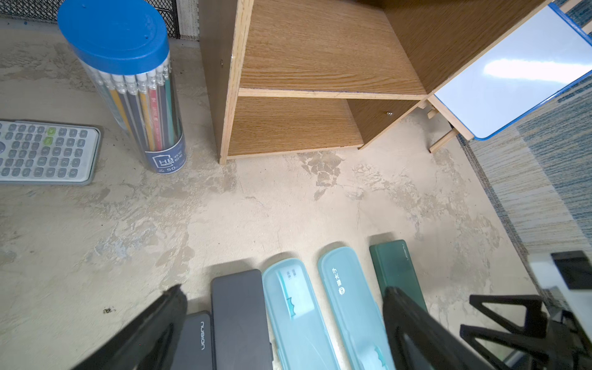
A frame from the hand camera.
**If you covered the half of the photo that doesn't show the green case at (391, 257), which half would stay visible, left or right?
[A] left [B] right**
B

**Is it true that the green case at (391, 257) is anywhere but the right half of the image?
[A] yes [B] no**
B

